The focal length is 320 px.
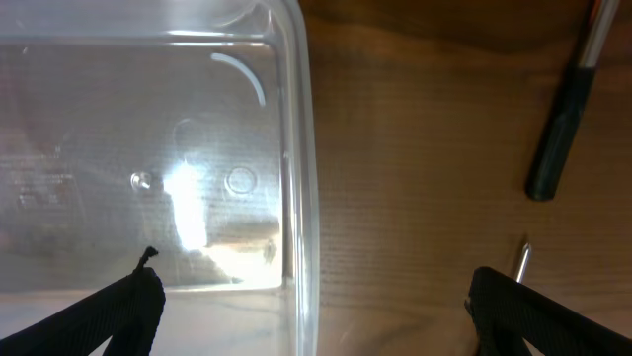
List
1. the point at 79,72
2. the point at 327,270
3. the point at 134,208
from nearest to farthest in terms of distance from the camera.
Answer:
the point at 79,72 < the point at 134,208 < the point at 327,270

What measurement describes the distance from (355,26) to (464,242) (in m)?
0.160

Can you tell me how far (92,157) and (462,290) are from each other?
26.4 cm

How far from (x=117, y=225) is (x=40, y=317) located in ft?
0.315

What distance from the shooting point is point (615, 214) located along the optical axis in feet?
0.725

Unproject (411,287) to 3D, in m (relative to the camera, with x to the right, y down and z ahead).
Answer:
(0.071, 0.080, 0.232)

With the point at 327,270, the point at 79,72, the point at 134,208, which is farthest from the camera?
the point at 327,270

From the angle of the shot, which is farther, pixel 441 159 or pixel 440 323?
pixel 440 323

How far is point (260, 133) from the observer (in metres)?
0.192

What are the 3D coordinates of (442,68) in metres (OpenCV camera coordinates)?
(0.076, -0.063, 0.186)

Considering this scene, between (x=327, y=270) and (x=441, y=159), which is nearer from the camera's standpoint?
(x=441, y=159)

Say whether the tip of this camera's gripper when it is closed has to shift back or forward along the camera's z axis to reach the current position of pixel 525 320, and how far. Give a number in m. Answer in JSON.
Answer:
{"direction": "back", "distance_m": 0.023}

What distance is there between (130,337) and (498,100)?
0.213 metres

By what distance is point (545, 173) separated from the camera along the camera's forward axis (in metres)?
0.200

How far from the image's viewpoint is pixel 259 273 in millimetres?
222

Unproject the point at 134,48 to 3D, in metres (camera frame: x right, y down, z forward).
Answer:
(-0.098, -0.070, 0.174)

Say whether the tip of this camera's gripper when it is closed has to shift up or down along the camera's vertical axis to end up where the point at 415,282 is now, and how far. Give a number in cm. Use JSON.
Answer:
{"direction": "down", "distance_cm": 4.1}

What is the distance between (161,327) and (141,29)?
20.0cm

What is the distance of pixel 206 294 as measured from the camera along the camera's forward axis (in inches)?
8.84

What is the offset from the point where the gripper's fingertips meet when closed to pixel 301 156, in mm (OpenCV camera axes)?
(-7, -47, 103)

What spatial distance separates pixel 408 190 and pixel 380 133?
0.139ft

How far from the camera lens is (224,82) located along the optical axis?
0.182m

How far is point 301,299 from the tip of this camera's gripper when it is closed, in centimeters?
14.6

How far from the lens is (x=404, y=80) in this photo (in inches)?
7.36

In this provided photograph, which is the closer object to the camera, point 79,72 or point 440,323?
point 79,72

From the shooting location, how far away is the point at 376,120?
193mm

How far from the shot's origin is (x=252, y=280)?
0.223 m
